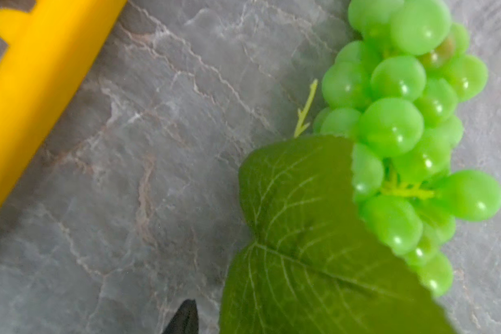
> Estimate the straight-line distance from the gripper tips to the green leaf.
0.042 metres.
